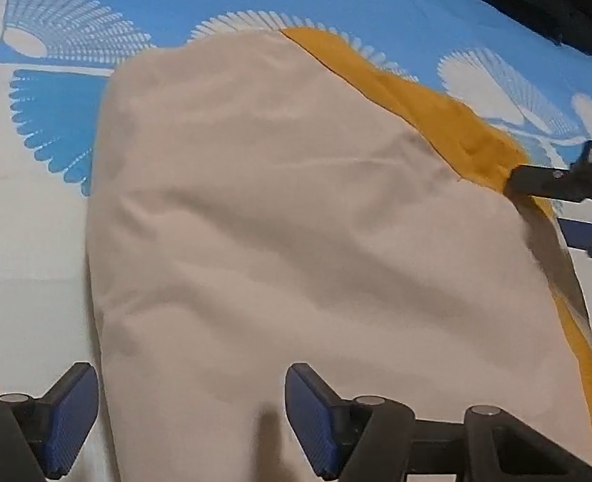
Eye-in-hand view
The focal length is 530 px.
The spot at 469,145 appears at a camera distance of 12.6in.
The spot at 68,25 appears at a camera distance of 16.8in.
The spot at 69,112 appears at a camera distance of 13.9in.
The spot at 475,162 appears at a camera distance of 12.5in.
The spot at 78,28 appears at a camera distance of 16.9in.
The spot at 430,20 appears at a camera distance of 28.4in.
